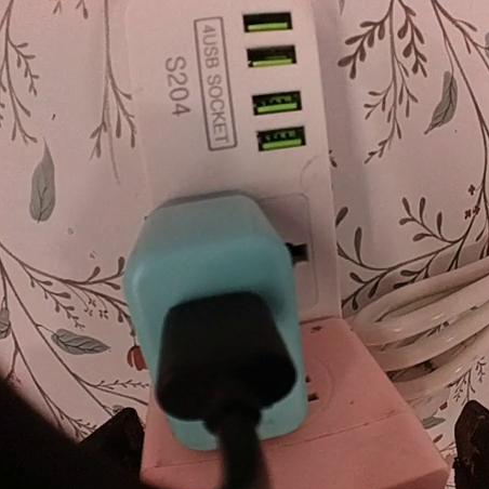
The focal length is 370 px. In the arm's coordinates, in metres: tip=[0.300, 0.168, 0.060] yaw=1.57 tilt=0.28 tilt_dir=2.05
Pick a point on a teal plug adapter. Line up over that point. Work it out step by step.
Teal plug adapter: at (212, 247)
Going straight down, the gripper lands at: (264, 336)
Error right in the image ≈ -0.017 m
Error up in the image ≈ 0.058 m
Image right, in the arm's axes = (cos(yaw), sin(yaw)) = (cos(1.57), sin(1.57)) = (0.001, 1.000)
Image up, in the arm's axes = (-sin(yaw), cos(yaw)) = (-1.000, 0.001)
Move = error right * image right + error up * image up = -0.017 * (0.001, 1.000) + 0.058 * (-1.000, 0.001) = (-0.058, -0.017) m
Target = tip + move = (0.300, 0.168) + (-0.058, -0.017) = (0.242, 0.151) m
Length of the move = sqrt((-0.058)^2 + (-0.017)^2) = 0.060 m
Lined up before moving (within 0.02 m)? 0.060 >= 0.02, so no
